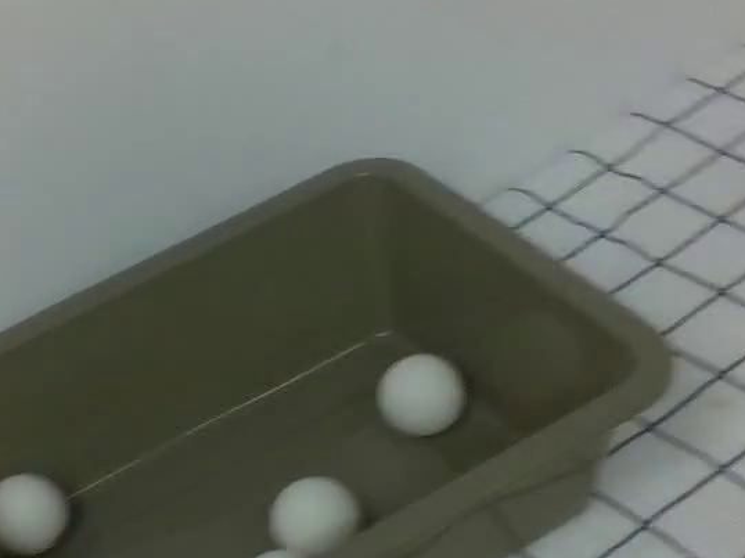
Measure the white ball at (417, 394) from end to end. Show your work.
True size: about 4.0 cm
Edges: (377, 394), (464, 394)
Size in the image = 464 - 377 = 87 px
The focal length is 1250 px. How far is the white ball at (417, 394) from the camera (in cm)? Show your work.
Distance = focal length * true size / size in the image = 1250 * 4.0 / 87 = 57.5 cm
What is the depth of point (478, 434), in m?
0.575
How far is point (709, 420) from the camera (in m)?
0.557
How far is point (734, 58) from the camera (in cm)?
74.5
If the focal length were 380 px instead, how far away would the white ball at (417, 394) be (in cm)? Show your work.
Distance = focal length * true size / size in the image = 380 * 4.0 / 87 = 17.5 cm
